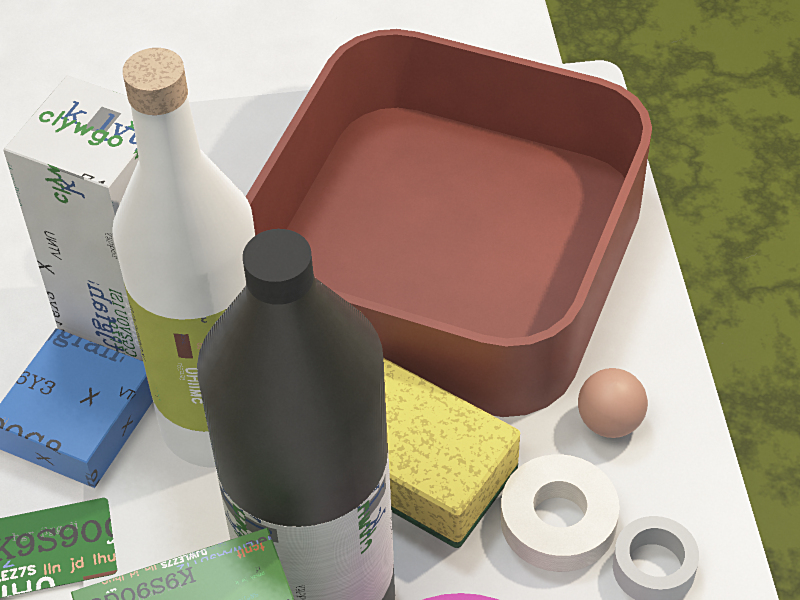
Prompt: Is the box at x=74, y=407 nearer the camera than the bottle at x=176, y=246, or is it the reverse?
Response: bottle

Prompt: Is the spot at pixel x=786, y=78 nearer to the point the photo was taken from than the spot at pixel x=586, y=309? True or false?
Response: false

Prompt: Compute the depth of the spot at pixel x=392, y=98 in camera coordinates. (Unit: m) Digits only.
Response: 1.191

